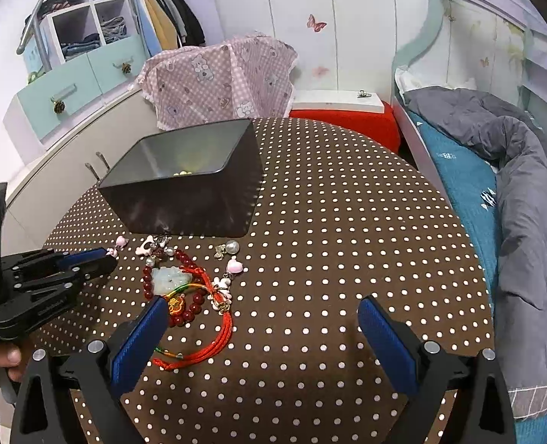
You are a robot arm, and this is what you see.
Q: Report the depth value at point column 433, row 254. Use millimeters.
A: 158 millimeters
Q: Give me the depth of point column 283, row 109. Use millimeters.
A: 1219 millimeters
Q: How much distance separates the camera from point column 279, row 322 in millimeters?
A: 142 millimeters
Q: need distance point column 425, row 185 to point column 152, row 411
Use millimeters.
A: 312 millimeters
Q: How much depth separates point column 200, row 427 from point column 283, row 232 in millimeters?
A: 99 millimeters
Q: I want to know how far point column 152, row 411 is from the camera. Use millimeters.
A: 101 millimeters
Q: What's the depth to point column 425, row 185 in millimeters?
A: 212 millimeters
Q: What's the straight distance from point column 279, row 322 over to point column 283, row 109 in millimeters?
A: 1286 millimeters
